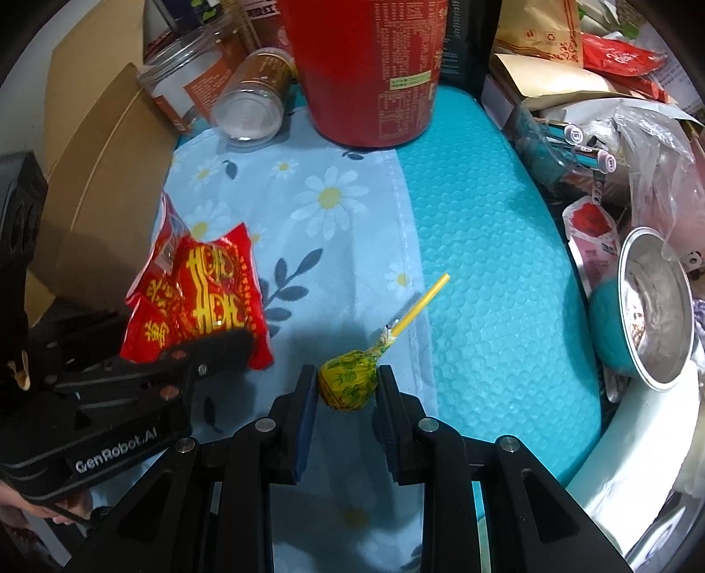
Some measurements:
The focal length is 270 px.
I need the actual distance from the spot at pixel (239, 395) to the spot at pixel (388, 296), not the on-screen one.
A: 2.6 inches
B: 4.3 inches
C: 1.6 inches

B: 4.3 inches

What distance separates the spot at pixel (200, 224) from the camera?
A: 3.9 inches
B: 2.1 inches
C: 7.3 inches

C: 7.3 inches

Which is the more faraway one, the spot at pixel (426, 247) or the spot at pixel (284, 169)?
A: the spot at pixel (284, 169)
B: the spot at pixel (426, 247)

A: the spot at pixel (284, 169)

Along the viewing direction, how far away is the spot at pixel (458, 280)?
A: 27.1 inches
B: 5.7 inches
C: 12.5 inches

B: 5.7 inches

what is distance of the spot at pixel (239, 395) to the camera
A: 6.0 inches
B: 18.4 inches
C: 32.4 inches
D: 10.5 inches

A: 6.0 inches

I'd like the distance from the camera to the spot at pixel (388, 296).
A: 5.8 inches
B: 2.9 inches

A: 5.8 inches

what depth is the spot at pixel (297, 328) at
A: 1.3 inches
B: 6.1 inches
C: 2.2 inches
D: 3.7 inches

B: 6.1 inches

